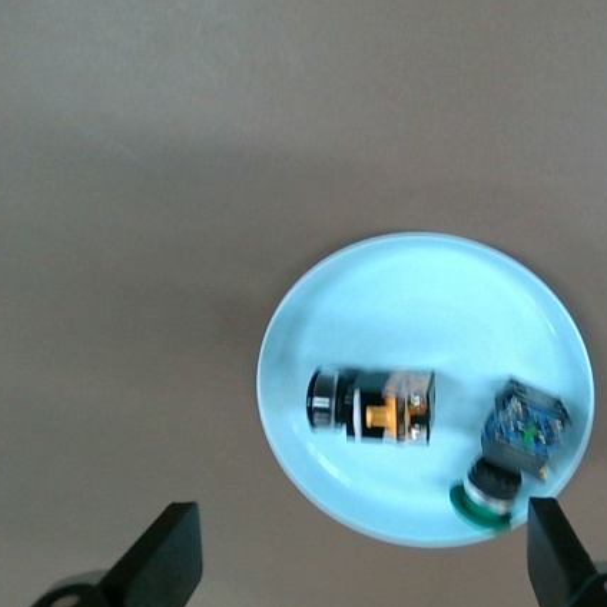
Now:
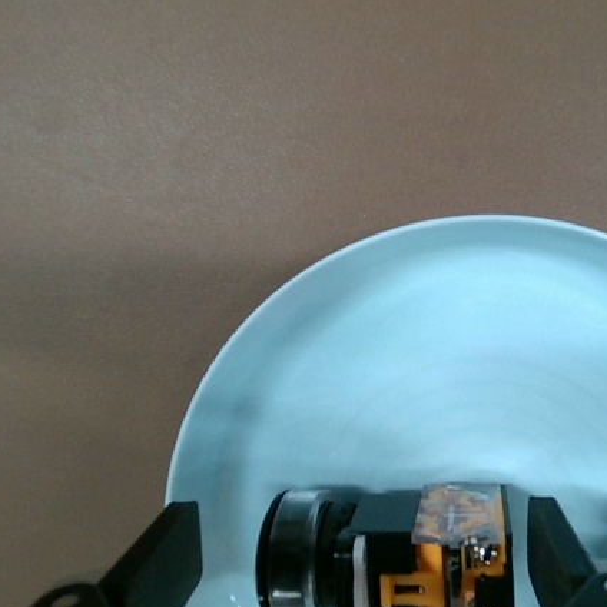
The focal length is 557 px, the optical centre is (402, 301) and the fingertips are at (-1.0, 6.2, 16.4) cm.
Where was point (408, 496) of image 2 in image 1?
[383, 373]
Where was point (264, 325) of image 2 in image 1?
[306, 284]
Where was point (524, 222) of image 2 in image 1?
[448, 237]
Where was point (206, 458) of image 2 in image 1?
[278, 351]
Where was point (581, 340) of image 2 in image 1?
[477, 295]
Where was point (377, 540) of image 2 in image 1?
[365, 394]
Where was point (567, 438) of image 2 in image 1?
[468, 346]
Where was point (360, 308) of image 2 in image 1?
[358, 274]
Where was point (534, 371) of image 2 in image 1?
[451, 311]
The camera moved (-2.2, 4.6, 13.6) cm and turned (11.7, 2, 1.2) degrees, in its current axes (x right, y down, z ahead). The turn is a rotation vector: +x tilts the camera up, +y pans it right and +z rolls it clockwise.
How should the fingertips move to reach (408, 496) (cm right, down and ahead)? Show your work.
Same point in image 1: (383, 373)
Lens distortion: small
Corrected for the turn = (383, 373) rotated by (-11.7, -2, -1.2) degrees = (365, 494)
Parallax in x = 365 - 408 = -43 px
Pixels from centre = 365 - 402 = -37 px
Depth = (focal length * move right - pixels from centre * move ahead) / parallax = (557 * (-2.2) - (-37) * 13.6) / (-43) = (-1225.4 - (-503.2)) / (-43) = -722.2 / (-43) = 16.8 cm
Right of the camera = (x - centre x) * depth / focal length = (408 - 402) * 16.8 / 557 = 0.2 cm
Down from the camera = (y - centre y) * depth / focal length = (496 - 301) * 16.8 / 557 = 5.9 cm
From the fingertips = (right, down, depth) - fingertips = (0.2, 5.9, 16.8) - (-1.0, 6.2, 16.4) = (1.2, -0.3, 0.4) cm
Would the fingertips close on that exact spot? yes
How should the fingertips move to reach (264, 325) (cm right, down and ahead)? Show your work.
Same point in image 1: (306, 284)
Lens distortion: small
Corrected for the turn = (306, 284) rotated by (-11.7, -2, -1.2) degrees = (285, 401)
Parallax in y = 401 - 325 = 76 px
Pixels from centre = 401 - 301 = 100 px
Depth = (focal length * move down - pixels from centre * move ahead) / parallax = (557 * 4.6 - 100 * 13.6) / 76 = (2562.2 - 1360) / 76 = 1202.2 / 76 = 15.8 cm
Right of the camera = (x - centre x) * depth / focal length = (264 - 402) * 15.8 / 557 = -3.9 cm
Down from the camera = (y - centre y) * depth / focal length = (325 - 301) * 15.8 / 557 = 0.7 cm
From the fingertips = (right, down, depth) - fingertips = (-3.9, 0.7, 15.8) - (-1.0, 6.2, 16.4) = (-2.9, -5.5, -0.6) cm
Would the fingertips close on that exact spot? no
